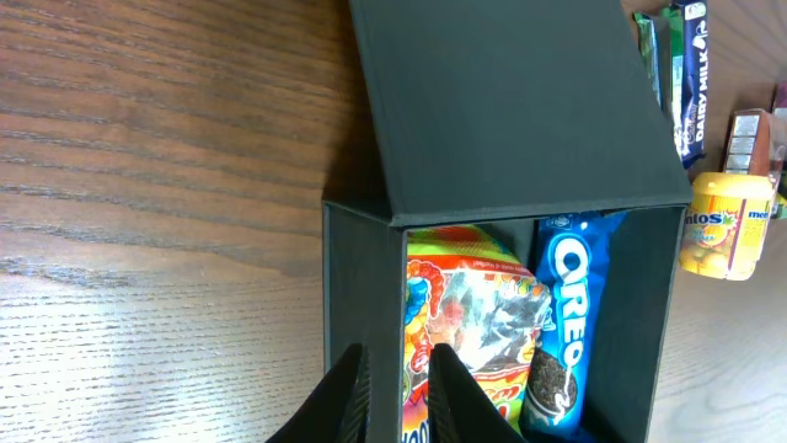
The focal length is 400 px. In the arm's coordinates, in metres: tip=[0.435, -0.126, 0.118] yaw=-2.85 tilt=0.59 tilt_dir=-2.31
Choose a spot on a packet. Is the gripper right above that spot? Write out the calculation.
Packet: at (476, 305)
Where the gripper would land: (271, 252)
Offset right in the image ≈ 0.104 m
Offset up in the image ≈ -0.035 m
Image right, in the arm's axes = (cos(yaw), sin(yaw)) = (cos(-2.85), sin(-2.85)) = (-0.958, -0.287)
Image up, in the arm's axes = (-sin(yaw), cos(yaw)) = (0.287, -0.958)
Move = offset right · image right + offset up · image up = 0.104 · (-0.958, -0.287) + (-0.035) · (0.287, -0.958) = (-0.110, 0.004) m
Target = tip + move = (0.435, -0.126) + (-0.110, 0.004) = (0.325, -0.122) m
Length of the move = √((-0.110)² + 0.004²) = 0.110 m
Lined up (within 0.02 m)? 0.110 ≥ 0.02, so no
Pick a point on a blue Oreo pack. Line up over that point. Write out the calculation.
Blue Oreo pack: at (572, 241)
Where the gripper would land: (271, 252)
Offset right in the image ≈ 0.184 m
Offset up in the image ≈ -0.006 m (as if seen from straight overhead; perspective puts the point's pixel above the landing spot)
Image right, in the arm's axes = (cos(yaw), sin(yaw)) = (cos(-2.85), sin(-2.85)) = (-0.958, -0.287)
Image up, in the arm's axes = (-sin(yaw), cos(yaw)) = (0.287, -0.958)
Move = offset right · image right + offset up · image up = 0.184 · (-0.958, -0.287) + (-0.006) · (0.287, -0.958) = (-0.178, -0.047) m
Target = tip + move = (0.435, -0.126) + (-0.178, -0.047) = (0.257, -0.173) m
Length of the move = √((-0.178)² + (-0.047)²) = 0.184 m
Lined up already (within 0.02 m)? 0.184 ≥ 0.02, so no
